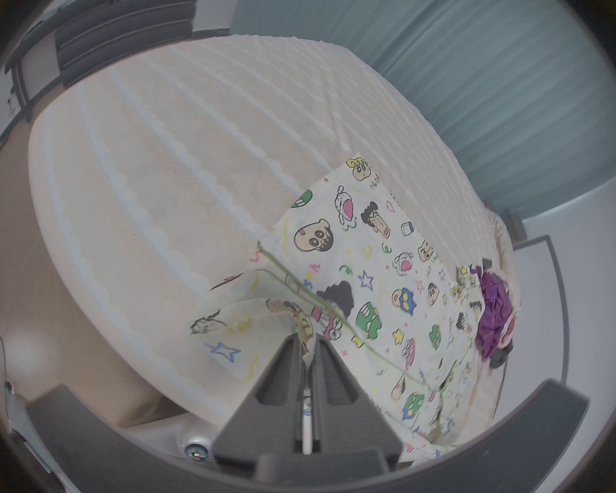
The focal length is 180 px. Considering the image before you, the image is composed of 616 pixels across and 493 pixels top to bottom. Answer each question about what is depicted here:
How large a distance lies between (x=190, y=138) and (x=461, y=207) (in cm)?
85.0

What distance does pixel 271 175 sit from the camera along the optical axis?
0.206 meters

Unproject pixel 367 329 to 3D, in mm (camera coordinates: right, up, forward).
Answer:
(72, -101, 197)

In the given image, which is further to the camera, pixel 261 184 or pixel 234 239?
pixel 261 184

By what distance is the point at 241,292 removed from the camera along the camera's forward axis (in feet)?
0.463

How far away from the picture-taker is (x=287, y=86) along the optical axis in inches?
11.29

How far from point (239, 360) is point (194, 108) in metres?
0.316

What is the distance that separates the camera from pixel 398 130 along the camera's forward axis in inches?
18.17

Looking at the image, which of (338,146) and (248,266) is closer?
(248,266)

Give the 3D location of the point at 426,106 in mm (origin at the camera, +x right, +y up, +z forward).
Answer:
(863, 1011, 917)

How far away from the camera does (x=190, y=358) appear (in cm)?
11.6

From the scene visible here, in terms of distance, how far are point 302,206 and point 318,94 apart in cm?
32.2

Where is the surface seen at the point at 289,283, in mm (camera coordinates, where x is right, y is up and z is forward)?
(-18, -36, 168)

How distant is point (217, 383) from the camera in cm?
11.9

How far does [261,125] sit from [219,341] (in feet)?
0.905

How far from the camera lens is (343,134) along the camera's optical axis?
303 mm

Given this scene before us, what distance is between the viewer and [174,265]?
132 millimetres

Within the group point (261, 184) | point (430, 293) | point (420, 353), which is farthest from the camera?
point (430, 293)

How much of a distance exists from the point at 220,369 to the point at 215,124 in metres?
0.281

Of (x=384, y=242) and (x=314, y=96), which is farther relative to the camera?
(x=314, y=96)

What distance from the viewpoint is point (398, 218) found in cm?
28.9

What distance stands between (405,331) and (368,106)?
1.884ft

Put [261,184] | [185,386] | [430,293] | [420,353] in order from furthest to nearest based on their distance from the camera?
[430,293] > [420,353] > [261,184] > [185,386]
